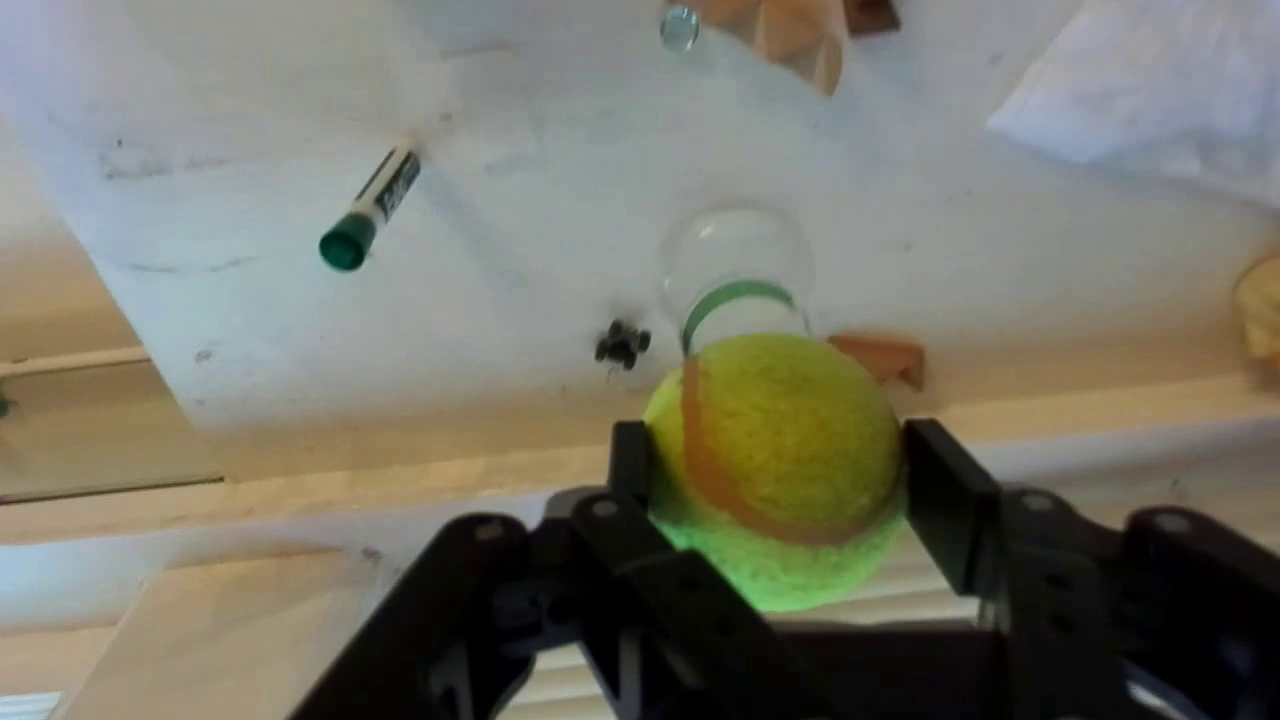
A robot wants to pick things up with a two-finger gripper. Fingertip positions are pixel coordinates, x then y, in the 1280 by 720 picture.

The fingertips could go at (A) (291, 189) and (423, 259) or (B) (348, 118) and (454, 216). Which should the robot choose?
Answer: A

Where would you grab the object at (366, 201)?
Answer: [[321, 189], [405, 242]]

